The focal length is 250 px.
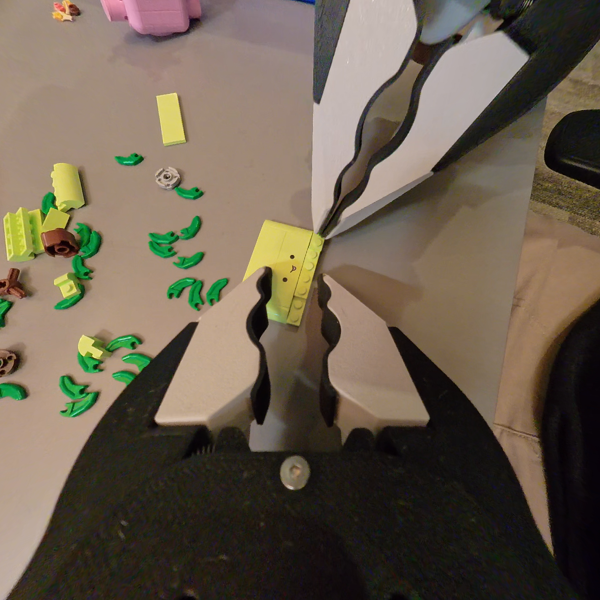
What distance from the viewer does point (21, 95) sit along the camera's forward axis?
0.660 ft

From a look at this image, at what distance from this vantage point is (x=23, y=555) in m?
0.12

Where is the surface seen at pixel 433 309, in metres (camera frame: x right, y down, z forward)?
(0.084, 0.006, 0.159)

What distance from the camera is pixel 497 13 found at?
8.0cm

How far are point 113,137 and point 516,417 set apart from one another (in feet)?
1.18

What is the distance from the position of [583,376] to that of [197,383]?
22.9 cm

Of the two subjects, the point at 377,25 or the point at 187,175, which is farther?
the point at 187,175

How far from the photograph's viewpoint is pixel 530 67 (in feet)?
0.28

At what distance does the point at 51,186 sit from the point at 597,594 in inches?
15.74

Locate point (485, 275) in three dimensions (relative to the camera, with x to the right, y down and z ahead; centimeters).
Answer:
(12.1, -1.5, 16.5)

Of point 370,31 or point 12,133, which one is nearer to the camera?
point 370,31

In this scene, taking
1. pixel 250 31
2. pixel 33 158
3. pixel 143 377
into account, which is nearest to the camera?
pixel 143 377

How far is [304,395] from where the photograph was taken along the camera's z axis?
0.14 m

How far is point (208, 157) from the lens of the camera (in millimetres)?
188

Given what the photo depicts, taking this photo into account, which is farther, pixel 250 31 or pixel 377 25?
pixel 250 31

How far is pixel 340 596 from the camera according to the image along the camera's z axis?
0.04m

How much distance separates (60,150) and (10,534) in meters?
0.24

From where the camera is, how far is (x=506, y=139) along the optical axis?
0.645ft

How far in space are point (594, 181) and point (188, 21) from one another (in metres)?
0.38

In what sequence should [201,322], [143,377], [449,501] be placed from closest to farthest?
[449,501], [143,377], [201,322]

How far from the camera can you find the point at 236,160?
0.19 m

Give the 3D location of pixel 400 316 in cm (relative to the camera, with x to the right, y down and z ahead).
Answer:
(6.3, 1.1, 15.7)

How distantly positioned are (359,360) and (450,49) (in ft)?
0.36
